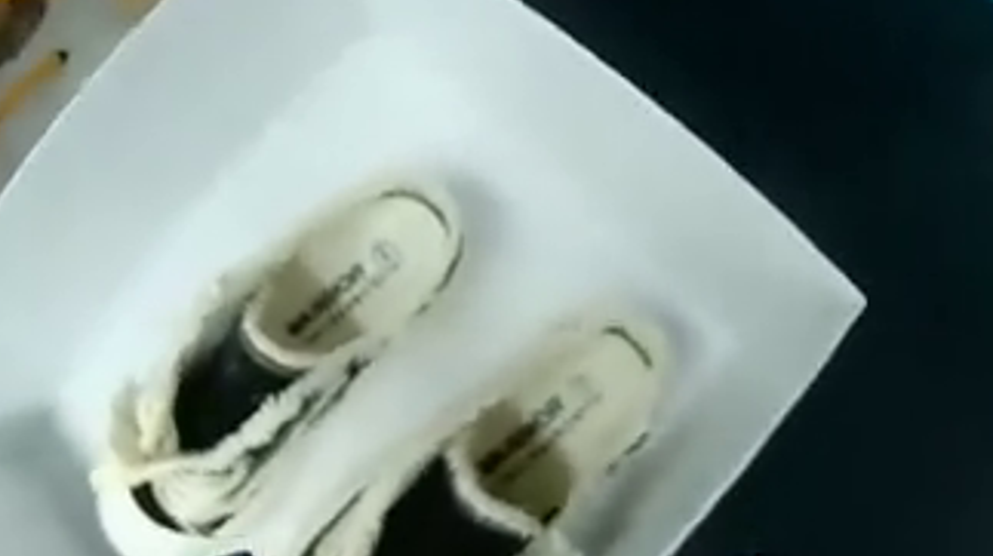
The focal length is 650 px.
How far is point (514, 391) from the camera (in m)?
0.31
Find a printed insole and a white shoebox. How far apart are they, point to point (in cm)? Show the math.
Printed insole: pixel (579, 413), depth ≈ 31.5 cm
White shoebox: pixel (333, 53), depth ≈ 35.4 cm
Gap in the image plane ≈ 24.9 cm
Depth gap = 35.4 - 31.5 = 3.9 cm
Distance = √(gap in the image plane² + depth gap²) = √(24.9² + 3.9²) = 25.2 cm
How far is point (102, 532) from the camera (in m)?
0.35
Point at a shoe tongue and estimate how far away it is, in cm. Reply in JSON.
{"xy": [450, 536], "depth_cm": 26.8}
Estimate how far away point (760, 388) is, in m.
0.24
